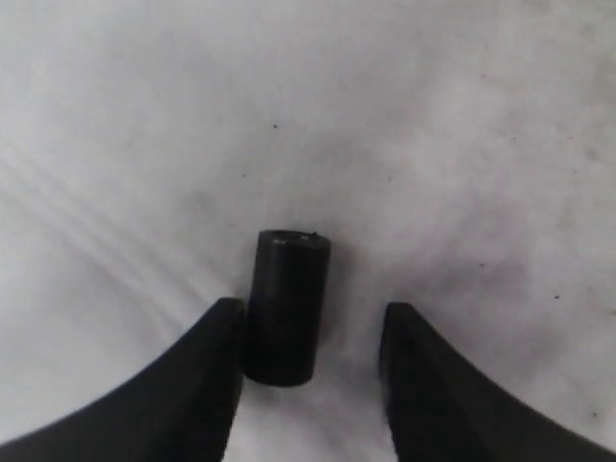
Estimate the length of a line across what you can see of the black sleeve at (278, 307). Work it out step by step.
True size ≈ 1.7 cm
Edges: (249, 303), (321, 313)
Size in pixels = √((321 - 249)² + (313 - 303)²) = 73 px
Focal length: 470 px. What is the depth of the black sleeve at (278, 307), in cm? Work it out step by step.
Depth = focal length · true size / size in pixels = 470 · 1.7 / 73 = 10.9 cm
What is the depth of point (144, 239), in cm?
11.8
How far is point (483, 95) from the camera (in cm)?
11.3
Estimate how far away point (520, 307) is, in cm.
11.8
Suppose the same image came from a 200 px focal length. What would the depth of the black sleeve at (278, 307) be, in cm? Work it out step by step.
Depth = focal length · true size / size in pixels = 200 · 1.7 / 73 = 4.7 cm
